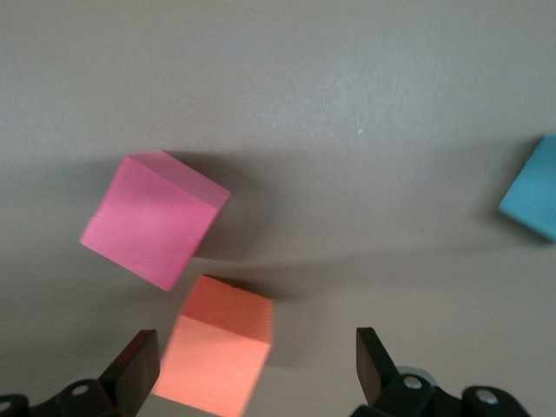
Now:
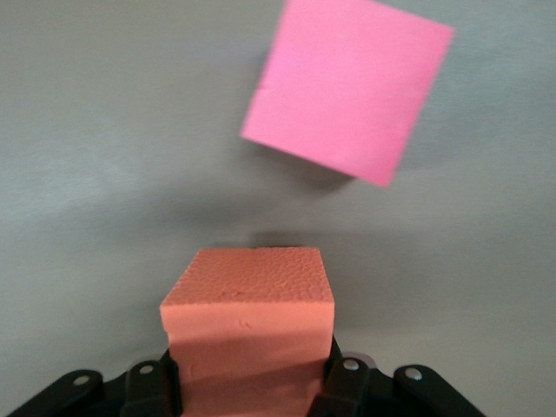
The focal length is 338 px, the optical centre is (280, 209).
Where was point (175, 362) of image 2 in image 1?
on the gripper
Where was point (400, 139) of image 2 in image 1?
[179, 264]
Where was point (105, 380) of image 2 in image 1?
on the gripper
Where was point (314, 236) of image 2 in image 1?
[154, 292]
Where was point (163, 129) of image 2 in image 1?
[50, 196]
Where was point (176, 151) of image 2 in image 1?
[58, 214]
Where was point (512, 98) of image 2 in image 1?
[299, 225]
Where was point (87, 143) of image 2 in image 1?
out of view
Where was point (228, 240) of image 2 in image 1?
[90, 283]
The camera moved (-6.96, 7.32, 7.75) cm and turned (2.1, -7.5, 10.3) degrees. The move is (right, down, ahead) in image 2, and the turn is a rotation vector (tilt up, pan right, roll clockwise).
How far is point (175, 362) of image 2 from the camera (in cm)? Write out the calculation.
In image 1: it moves with the camera, so can't triangulate
Depth ≈ 12.2 cm
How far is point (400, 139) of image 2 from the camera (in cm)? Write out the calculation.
In image 1: (179, 264)
Lens distortion: small
Without the rotation = (179, 264) rotated by (-2.1, 7.5, -10.3) degrees = (237, 288)
Shift in x = 237 - 400 = -163 px
Pixels from centre = 237 - 280 = -43 px
Depth = (focal length × move right - pixels from centre × move ahead) / shift = (338 × (-6.96) - (-43) × 7.75) / (-163) = (-2352.48 - (-333.25)) / (-163) = -2019.23 / (-163) = 12.4 cm
